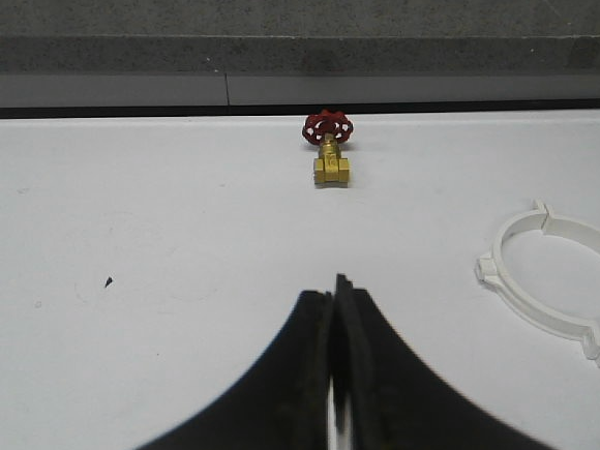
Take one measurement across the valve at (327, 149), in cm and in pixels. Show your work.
Real span ≈ 7.2 cm
Edge pixels: (327, 111), (327, 181)
Apparent span = 181 − 111 = 70 px
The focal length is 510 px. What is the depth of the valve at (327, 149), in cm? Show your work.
Distance from the camera = focal length × real span / apparent span = 510 × 7.2 / 70 = 52.5 cm
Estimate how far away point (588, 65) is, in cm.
55.9
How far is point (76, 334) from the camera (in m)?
0.375
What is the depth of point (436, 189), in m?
0.499
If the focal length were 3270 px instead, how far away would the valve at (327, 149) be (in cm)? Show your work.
Distance from the camera = focal length × real span / apparent span = 3270 × 7.2 / 70 = 336.3 cm
